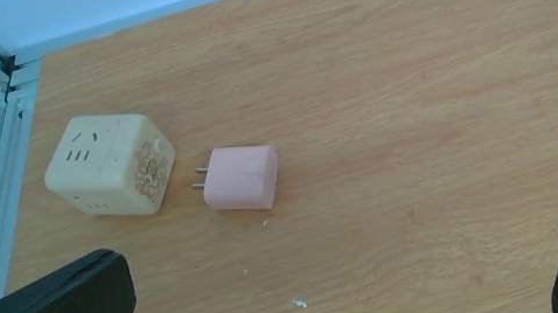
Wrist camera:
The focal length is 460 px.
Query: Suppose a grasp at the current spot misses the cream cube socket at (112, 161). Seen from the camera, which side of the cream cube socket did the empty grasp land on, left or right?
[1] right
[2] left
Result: [1]
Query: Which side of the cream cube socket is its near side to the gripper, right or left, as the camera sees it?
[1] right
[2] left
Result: [1]
